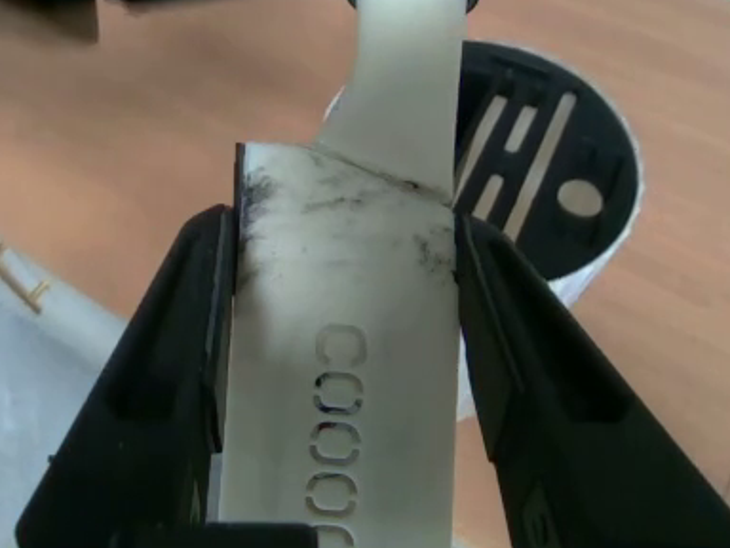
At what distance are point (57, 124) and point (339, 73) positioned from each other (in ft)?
0.927

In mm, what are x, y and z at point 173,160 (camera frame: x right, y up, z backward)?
(-176, 104, -552)

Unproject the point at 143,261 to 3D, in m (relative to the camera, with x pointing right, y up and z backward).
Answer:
(-0.182, 0.010, -0.494)

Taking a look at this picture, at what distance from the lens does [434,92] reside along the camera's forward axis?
0.143 meters

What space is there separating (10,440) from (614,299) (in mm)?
1207

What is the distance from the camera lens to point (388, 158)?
13.9cm

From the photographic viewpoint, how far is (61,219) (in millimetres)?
512

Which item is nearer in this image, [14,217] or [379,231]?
[379,231]

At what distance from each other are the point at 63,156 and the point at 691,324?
547 millimetres

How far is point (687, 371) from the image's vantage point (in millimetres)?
477

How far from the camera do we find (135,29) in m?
0.648

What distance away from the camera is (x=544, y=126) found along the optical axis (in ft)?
1.028

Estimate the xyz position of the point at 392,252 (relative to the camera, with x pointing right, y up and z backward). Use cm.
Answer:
(0.5, 0.5, -13.1)

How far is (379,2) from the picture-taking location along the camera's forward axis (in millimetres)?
143

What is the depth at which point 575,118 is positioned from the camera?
310 millimetres

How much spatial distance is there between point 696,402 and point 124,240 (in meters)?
0.450

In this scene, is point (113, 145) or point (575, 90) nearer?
point (575, 90)

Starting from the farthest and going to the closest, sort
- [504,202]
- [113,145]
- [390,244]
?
[113,145], [504,202], [390,244]

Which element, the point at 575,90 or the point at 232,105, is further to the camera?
the point at 232,105

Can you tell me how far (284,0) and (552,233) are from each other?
51.8 centimetres

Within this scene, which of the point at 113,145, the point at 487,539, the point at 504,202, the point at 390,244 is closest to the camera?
the point at 390,244

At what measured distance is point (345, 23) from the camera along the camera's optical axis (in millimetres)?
664

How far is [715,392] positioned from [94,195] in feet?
1.685
